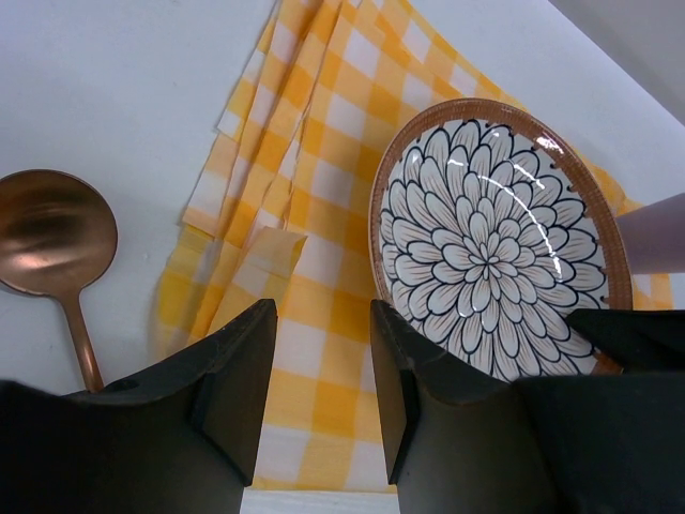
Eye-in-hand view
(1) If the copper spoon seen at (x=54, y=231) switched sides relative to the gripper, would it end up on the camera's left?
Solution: no
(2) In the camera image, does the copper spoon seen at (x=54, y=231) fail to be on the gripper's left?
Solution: no
